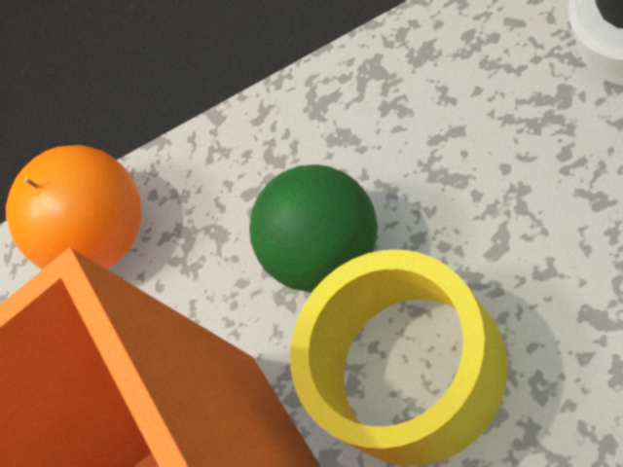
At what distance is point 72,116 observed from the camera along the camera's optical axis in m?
1.52

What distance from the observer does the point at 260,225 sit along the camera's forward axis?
1.666 ft

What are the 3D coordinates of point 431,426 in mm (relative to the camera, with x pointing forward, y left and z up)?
(449, -53, -86)

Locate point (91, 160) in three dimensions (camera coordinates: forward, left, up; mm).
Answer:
(571, 124, 41)

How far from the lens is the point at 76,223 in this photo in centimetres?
55.6

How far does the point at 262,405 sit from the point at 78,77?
3.764 ft

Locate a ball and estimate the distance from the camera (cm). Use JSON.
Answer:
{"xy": [311, 225], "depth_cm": 49.4}

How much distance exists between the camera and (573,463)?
1.532 ft

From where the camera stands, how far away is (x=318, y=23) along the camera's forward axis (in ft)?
4.61

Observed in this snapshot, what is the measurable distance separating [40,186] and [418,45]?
0.23 meters

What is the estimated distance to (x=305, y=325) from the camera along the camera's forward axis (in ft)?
1.61

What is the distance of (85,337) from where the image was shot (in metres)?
0.44

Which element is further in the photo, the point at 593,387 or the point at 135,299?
the point at 593,387

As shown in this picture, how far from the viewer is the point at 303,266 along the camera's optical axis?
50.1 cm

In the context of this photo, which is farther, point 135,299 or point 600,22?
point 600,22

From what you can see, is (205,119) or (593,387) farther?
(205,119)

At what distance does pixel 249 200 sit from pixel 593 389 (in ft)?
0.73

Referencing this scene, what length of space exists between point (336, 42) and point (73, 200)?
0.598 ft
